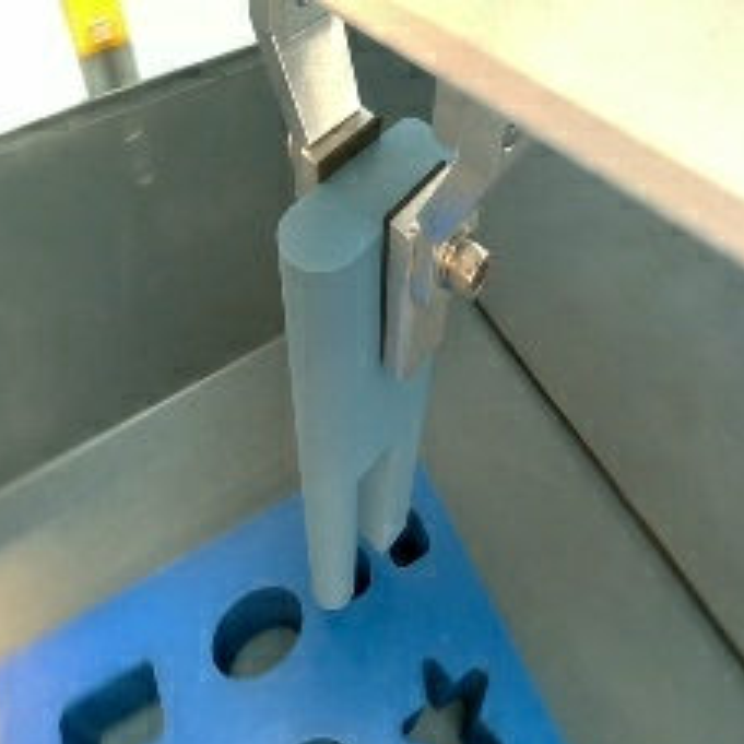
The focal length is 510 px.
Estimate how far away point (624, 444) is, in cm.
33.8
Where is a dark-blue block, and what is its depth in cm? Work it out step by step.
Position in the image: (424, 630)
Edges: (11, 657), (516, 657)
Size in pixels = 516 - 11 = 505 px
Actual size ≈ 24.1 cm
Distance from the camera = focal length * actual size / size in pixels = 510 * 24.1 / 505 = 24.3 cm
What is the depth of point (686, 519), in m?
0.314
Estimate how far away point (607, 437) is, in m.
0.345
